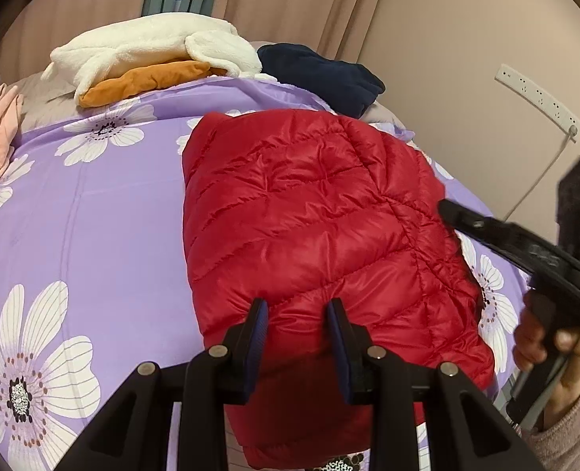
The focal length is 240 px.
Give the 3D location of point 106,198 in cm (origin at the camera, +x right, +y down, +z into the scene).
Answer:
(-23.0, -4.9, 24.2)

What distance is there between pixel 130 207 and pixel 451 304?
0.317 meters

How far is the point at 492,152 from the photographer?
73.8cm

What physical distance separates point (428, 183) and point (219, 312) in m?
0.179

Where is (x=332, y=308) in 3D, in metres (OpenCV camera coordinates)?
(0.018, 0.032, 0.103)

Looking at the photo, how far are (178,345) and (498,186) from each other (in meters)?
1.172

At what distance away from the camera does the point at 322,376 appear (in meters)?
0.093

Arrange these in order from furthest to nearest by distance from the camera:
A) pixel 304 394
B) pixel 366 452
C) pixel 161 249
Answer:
pixel 161 249 > pixel 366 452 > pixel 304 394

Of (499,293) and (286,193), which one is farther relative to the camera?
(499,293)

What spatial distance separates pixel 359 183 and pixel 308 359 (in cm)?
10.9

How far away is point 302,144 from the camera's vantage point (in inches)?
6.50

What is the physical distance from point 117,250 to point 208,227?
13.3 centimetres

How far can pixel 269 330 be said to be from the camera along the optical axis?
10.7cm

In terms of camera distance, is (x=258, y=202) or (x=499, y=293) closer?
(x=258, y=202)

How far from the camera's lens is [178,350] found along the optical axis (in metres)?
0.159

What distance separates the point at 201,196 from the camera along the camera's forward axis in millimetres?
169

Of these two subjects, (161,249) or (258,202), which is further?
(161,249)

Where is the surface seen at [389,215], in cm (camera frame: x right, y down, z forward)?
(6.0, -1.3, 14.1)

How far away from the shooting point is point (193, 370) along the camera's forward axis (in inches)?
2.50

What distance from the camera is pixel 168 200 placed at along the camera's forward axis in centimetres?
26.4

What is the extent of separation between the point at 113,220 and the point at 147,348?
0.506 ft

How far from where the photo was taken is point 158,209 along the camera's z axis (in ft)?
0.826

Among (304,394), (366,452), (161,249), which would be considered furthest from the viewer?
(161,249)
